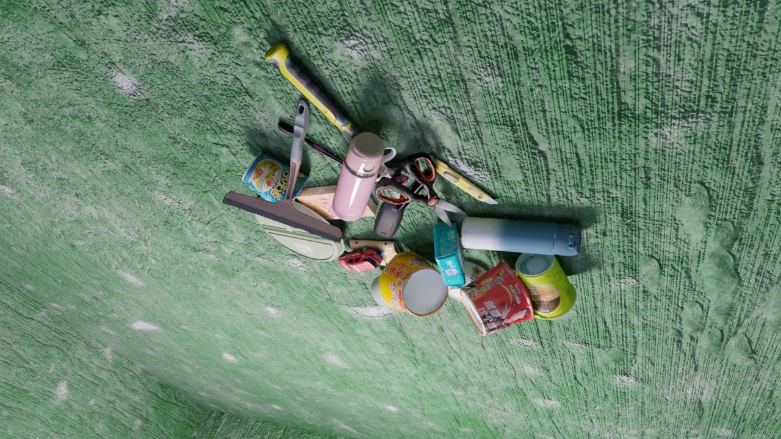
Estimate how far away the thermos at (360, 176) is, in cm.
100.5
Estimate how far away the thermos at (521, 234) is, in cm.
107.1
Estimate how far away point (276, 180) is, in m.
1.073
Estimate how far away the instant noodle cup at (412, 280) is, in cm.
123.6
